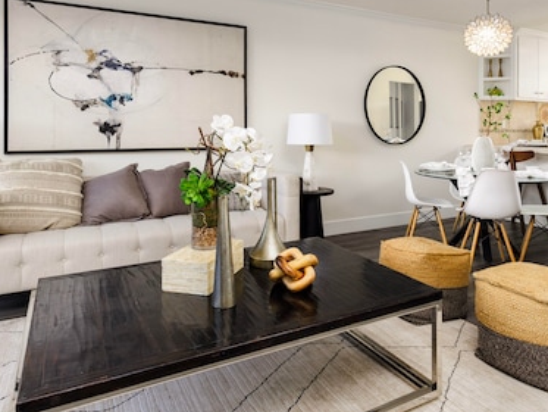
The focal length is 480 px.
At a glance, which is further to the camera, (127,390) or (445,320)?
(445,320)

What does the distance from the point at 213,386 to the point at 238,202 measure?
76.4 inches

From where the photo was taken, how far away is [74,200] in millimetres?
3351

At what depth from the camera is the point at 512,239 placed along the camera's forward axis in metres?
4.58

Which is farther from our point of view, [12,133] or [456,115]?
[456,115]

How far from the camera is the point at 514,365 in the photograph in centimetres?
198

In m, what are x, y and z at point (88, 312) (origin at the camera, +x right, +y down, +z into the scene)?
(-0.65, 0.38, 1.72)

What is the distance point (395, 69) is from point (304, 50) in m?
1.18

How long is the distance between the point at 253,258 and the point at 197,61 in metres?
2.53

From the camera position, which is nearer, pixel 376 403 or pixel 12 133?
pixel 376 403

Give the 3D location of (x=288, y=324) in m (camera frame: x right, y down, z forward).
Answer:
(0.05, 0.39, 1.56)

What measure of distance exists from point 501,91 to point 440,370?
16.3 feet

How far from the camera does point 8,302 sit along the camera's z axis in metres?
3.19

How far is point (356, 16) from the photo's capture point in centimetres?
494

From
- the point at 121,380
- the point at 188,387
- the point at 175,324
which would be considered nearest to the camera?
the point at 121,380

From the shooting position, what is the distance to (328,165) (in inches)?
193

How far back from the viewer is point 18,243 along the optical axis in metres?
2.88

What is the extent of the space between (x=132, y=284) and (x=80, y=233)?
1.24 m

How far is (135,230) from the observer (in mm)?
3163

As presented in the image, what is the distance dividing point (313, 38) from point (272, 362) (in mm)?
3475

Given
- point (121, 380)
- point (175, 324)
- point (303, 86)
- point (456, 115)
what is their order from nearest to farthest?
point (121, 380) → point (175, 324) → point (303, 86) → point (456, 115)

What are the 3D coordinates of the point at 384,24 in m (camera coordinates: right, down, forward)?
(1.20, -1.95, 5.12)

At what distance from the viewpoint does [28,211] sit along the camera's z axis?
3.12 m
